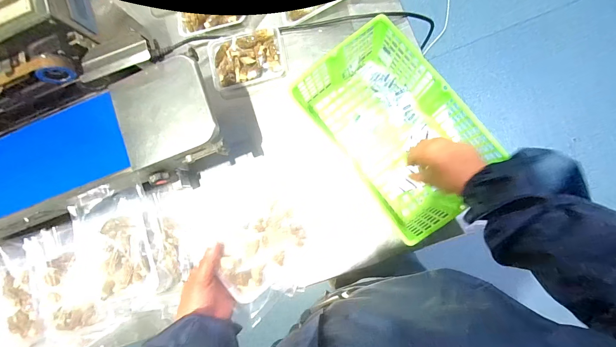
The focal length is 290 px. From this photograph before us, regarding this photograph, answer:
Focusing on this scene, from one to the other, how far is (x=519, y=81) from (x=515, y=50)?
0.474 ft

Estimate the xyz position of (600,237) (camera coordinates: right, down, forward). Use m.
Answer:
(0.284, 0.062, 0.281)

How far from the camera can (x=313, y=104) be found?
2.020 feet

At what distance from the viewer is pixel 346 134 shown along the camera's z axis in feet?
1.948

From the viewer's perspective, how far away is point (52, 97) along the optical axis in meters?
0.539

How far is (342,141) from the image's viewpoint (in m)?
0.596

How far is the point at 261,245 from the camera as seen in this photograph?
0.429 meters

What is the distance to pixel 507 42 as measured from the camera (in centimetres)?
136.1

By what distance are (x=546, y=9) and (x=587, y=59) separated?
0.284 metres

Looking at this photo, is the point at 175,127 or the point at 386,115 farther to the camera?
the point at 386,115

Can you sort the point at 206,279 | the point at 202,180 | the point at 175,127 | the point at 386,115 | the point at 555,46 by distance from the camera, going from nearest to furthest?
1. the point at 206,279
2. the point at 175,127
3. the point at 386,115
4. the point at 202,180
5. the point at 555,46

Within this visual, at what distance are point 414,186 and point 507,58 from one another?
1.235 meters

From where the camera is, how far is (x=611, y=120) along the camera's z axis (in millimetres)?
1276

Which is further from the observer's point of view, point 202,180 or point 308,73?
point 202,180

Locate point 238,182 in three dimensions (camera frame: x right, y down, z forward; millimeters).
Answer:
(-148, 19, 618)

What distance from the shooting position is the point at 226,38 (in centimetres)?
65.7

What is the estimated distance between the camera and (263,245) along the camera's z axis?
1.409 feet

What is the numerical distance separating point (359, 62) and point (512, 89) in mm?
1174

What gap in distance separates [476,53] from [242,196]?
4.544 ft

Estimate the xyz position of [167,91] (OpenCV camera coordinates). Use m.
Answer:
(-0.230, -0.135, 0.475)

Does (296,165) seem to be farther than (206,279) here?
Yes

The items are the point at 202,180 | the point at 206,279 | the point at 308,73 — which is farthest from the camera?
the point at 202,180

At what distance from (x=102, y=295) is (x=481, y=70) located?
5.457ft
